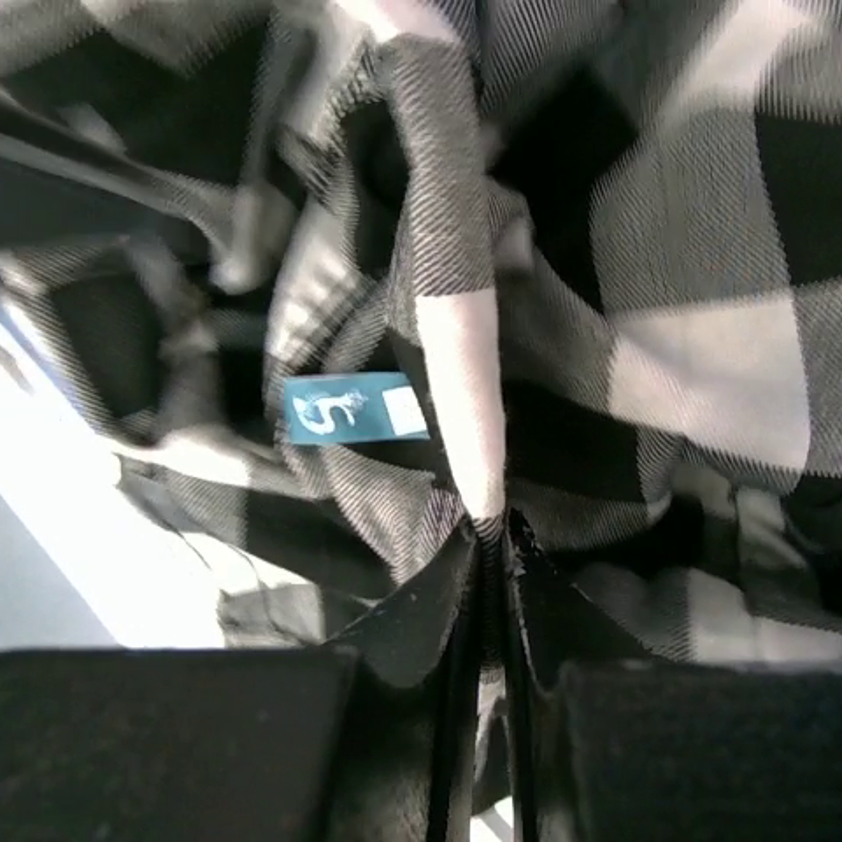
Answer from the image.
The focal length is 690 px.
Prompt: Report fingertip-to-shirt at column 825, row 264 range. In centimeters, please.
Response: Approximately 8.4 centimeters.

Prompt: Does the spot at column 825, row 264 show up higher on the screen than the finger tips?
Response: Yes.

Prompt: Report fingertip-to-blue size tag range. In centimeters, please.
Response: Approximately 4.2 centimeters.

